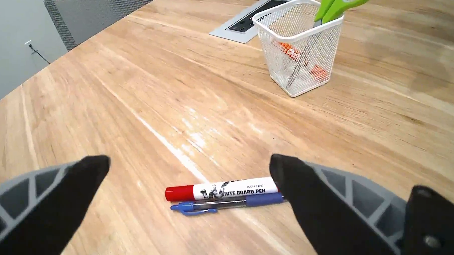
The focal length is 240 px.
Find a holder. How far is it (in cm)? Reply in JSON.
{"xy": [298, 51], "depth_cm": 30.1}
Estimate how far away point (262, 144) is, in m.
0.316
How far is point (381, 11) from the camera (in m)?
0.463
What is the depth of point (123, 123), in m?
0.436
